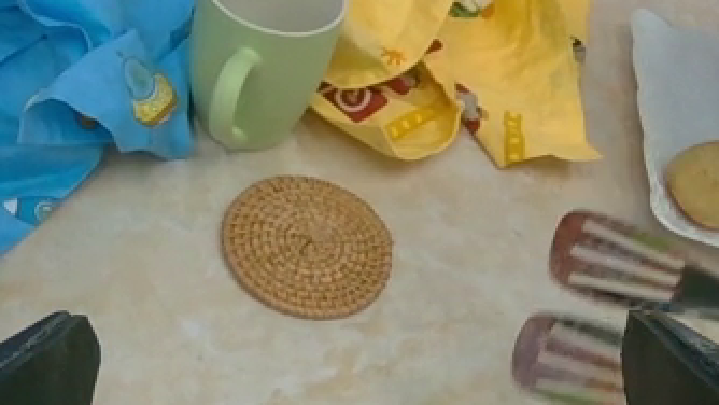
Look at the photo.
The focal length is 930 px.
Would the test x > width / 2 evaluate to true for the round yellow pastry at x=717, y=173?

yes

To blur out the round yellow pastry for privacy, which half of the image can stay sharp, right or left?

left

